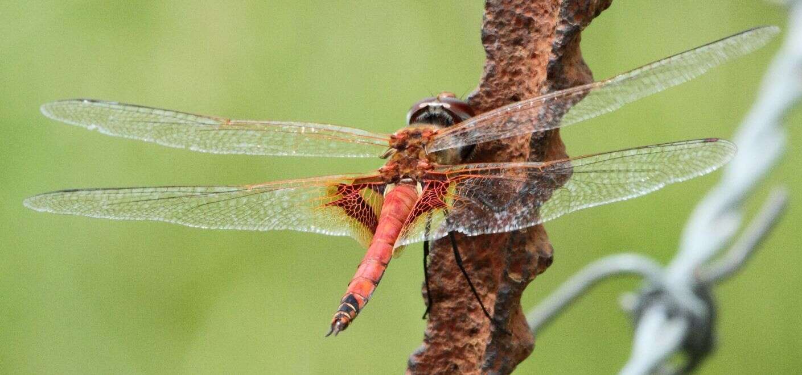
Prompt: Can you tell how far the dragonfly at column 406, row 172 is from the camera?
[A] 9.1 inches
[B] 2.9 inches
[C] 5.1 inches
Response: C

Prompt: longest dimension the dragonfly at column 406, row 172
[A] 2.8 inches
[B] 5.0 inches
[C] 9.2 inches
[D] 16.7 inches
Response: A

